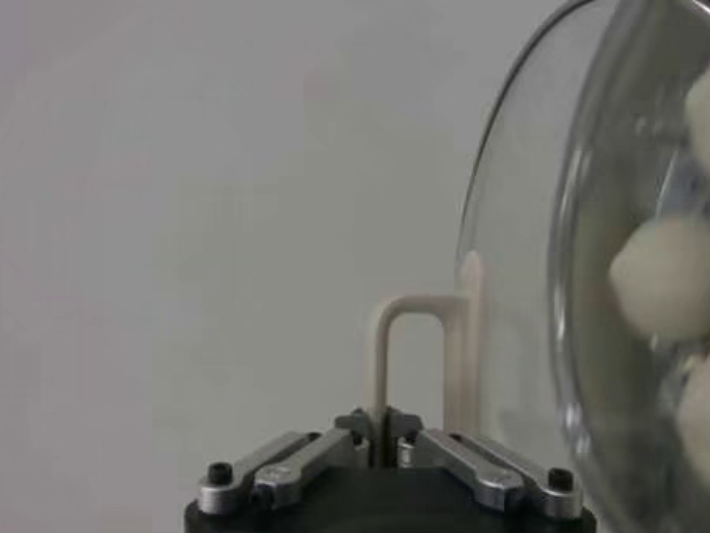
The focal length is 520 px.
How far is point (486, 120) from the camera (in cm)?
53.2
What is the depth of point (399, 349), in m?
0.509
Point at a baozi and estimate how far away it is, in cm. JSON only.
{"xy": [668, 277], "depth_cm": 29.5}
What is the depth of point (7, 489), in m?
0.485
